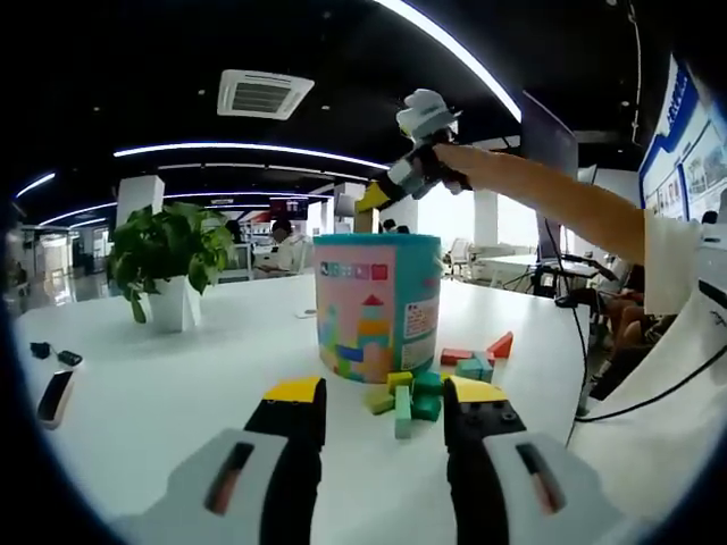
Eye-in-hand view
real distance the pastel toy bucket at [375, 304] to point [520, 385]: 25 cm
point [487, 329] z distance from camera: 50 cm
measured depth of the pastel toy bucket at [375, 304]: 29 cm
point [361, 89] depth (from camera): 239 cm
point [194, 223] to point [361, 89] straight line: 305 cm
